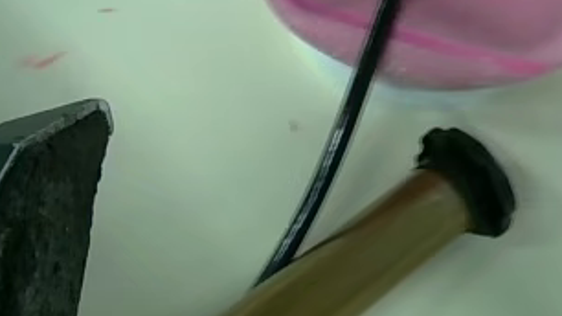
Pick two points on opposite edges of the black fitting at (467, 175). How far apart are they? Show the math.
True span ≈ 4.6 cm
Endpoints: (430, 131), (508, 224)
Apparent span = √((508 - 430)² + (224 - 131)²) = 121 px
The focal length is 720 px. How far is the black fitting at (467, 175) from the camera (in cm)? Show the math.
Distance = focal length · true span / apparent span = 720 · 4.6 / 121 = 27.4 cm
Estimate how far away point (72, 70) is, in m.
0.340
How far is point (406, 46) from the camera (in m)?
0.292
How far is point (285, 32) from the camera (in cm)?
35.1
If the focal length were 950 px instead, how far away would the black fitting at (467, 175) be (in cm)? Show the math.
Distance = focal length · true span / apparent span = 950 · 4.6 / 121 = 36.1 cm
